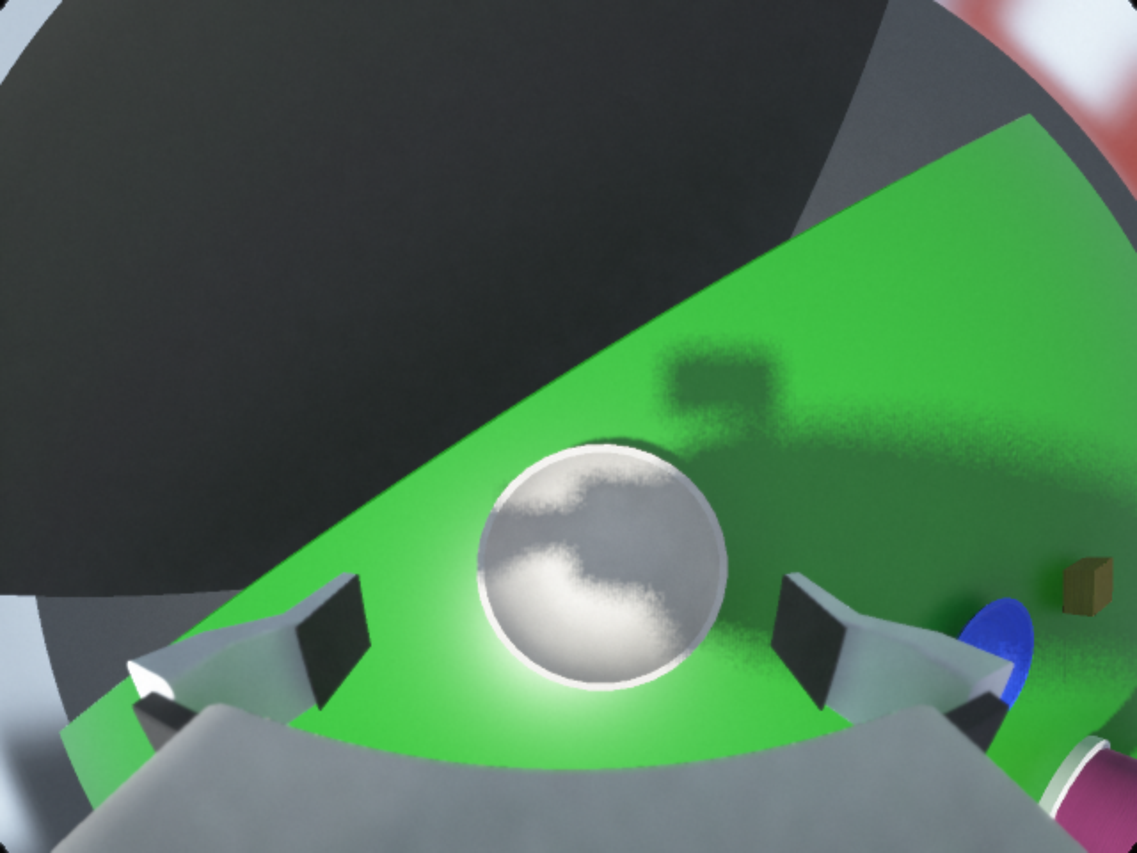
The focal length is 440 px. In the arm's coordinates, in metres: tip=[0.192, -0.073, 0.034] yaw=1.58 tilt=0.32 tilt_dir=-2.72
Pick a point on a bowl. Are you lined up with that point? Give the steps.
Bowl: at (601, 567)
Spot straight below the gripper: (598, 577)
Error right in the image ≈ 0.001 m
Error up in the image ≈ 0.005 m
Image right, in the arm's axes = (cos(yaw), sin(yaw)) = (cos(1.58), sin(1.58)) = (-0.009, 1.000)
Image up, in the arm's axes = (-sin(yaw), cos(yaw)) = (-1.000, -0.009)
Move = error right × image right + error up × image up = 0.001 × (-0.009, 1.000) + 0.005 × (-1.000, -0.009) = (-0.005, 0.001) m
New position = tip + move = (0.192, -0.073) + (-0.005, 0.001) = (0.187, -0.072) m
Distance to move = √((-0.005)² + 0.001²) = 0.005 m
Lined up (within 0.02 m)? 0.005 < 0.02, so yes
